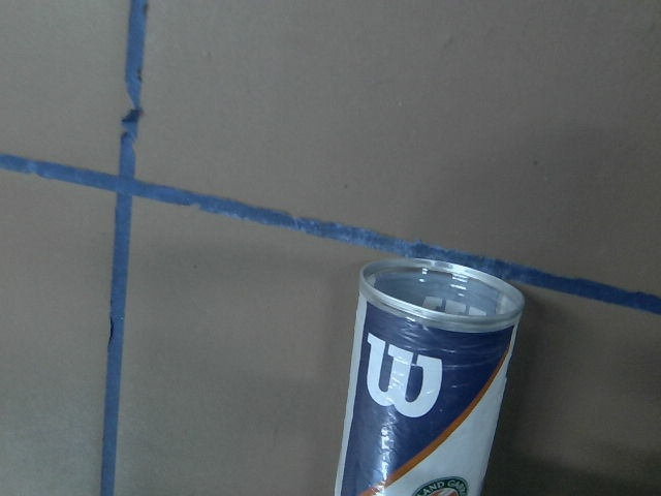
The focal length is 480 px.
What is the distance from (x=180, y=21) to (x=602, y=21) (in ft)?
0.689

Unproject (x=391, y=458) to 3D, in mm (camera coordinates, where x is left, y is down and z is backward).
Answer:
(-27, 94, -217)

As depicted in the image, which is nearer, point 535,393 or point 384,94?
point 384,94

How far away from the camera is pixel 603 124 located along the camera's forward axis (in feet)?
0.765

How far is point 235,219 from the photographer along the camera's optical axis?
0.276m

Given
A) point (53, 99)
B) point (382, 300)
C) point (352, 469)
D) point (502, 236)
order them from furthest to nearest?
1. point (53, 99)
2. point (502, 236)
3. point (352, 469)
4. point (382, 300)

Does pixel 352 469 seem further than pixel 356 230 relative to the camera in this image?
No

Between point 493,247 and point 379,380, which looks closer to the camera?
point 379,380

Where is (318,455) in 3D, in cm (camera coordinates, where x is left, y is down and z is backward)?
(0.8, 13.0, -30.6)

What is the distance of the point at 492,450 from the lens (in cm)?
28.4

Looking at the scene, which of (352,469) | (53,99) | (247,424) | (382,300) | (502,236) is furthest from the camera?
(247,424)

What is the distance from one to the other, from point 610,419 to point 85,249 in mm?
324

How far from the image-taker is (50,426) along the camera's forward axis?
13.26 inches

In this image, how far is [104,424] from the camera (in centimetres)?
32.8

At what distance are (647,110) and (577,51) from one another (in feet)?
0.143

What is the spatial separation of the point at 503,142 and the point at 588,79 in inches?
1.86

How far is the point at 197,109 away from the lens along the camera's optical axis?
265 mm

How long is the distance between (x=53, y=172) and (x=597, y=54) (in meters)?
0.303

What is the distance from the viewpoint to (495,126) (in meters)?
0.242

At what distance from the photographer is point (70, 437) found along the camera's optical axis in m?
0.336

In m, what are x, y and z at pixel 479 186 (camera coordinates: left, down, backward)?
(-0.077, -0.033, -0.250)

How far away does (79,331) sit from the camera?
313mm

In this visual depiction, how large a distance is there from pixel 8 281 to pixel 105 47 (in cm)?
16.5
